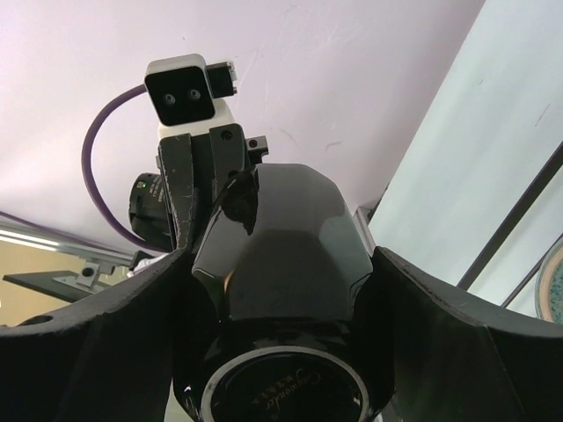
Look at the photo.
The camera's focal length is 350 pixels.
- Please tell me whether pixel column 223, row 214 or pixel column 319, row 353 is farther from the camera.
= pixel column 223, row 214
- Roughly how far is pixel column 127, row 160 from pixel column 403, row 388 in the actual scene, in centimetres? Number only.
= 74
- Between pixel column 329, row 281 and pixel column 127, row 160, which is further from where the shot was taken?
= pixel column 127, row 160
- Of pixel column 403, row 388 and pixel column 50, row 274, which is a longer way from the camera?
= pixel column 50, row 274
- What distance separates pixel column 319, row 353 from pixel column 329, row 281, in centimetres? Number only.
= 2
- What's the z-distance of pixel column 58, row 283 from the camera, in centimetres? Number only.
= 79
